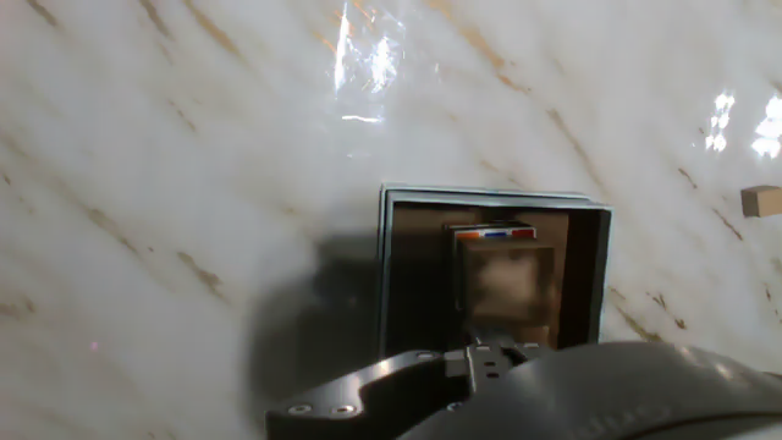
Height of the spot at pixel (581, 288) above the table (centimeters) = 6.4
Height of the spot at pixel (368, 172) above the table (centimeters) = 0.0
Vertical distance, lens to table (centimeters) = 39.7
